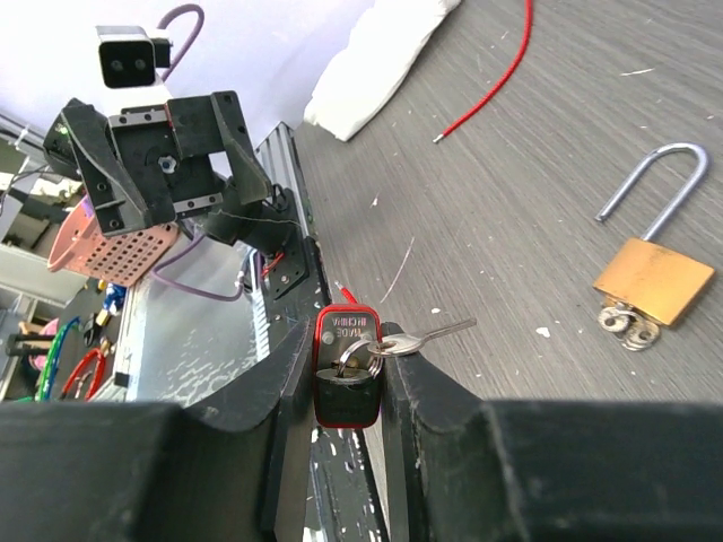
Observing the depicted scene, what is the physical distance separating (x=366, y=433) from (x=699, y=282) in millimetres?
290

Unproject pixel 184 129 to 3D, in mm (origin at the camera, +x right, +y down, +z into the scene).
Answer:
(-147, -127, 381)

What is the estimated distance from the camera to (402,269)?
47.5 centimetres

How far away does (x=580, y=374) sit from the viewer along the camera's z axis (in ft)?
1.02

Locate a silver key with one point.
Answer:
(435, 332)

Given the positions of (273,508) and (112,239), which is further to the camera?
(112,239)

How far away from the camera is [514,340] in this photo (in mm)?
355

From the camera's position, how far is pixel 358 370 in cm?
11.9

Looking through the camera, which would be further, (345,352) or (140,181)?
(140,181)

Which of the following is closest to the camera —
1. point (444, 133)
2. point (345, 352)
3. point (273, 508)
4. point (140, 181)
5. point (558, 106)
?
point (273, 508)

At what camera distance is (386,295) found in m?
0.47

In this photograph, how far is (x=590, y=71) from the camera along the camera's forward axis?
1.344ft

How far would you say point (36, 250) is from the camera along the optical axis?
13.354ft

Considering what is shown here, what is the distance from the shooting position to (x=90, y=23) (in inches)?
26.47

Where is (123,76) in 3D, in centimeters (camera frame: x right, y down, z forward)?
(-19.0, -16.4, 36.0)

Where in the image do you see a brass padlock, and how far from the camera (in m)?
[653, 278], 0.289 m

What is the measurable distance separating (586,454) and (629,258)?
325mm

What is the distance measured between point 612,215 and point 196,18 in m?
0.67

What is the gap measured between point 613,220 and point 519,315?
0.335 feet
